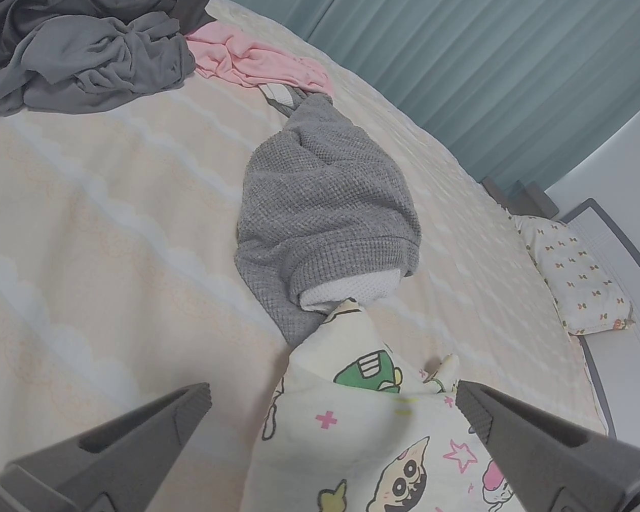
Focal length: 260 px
more remote of the surface at (x=513, y=209) and the surface at (x=286, y=389): The surface at (x=513, y=209)
more remote of the surface at (x=527, y=324) and the surface at (x=360, y=300): The surface at (x=527, y=324)
more remote of the surface at (x=184, y=223) and the surface at (x=350, y=363): The surface at (x=184, y=223)
